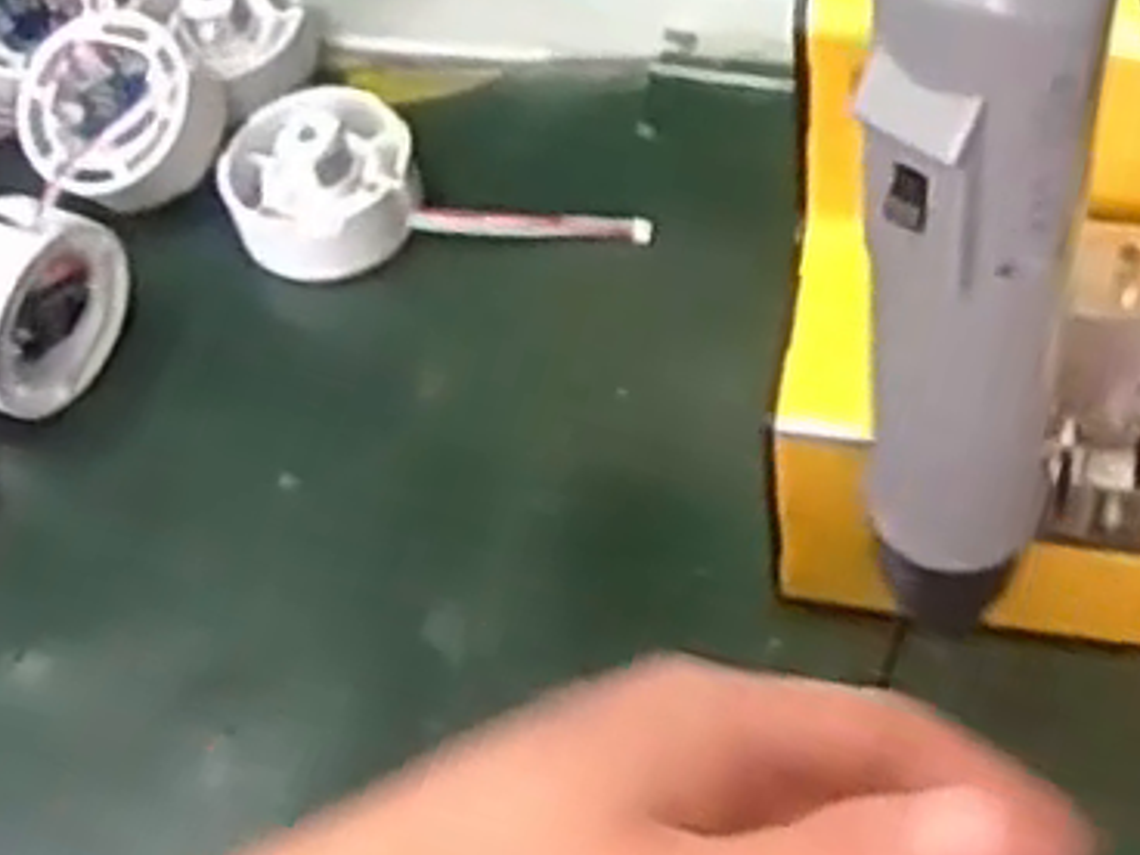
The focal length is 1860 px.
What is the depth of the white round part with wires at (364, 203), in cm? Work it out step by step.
Endpoints: (257, 267), (645, 218)
Physical span ≈ 11.4 cm
Apparent span = sqrt((645 - 257)^2 + (267 - 218)^2) = 391 px
Depth = focal length * physical span / apparent span = 1860 * 11.4 / 391 = 54.2 cm
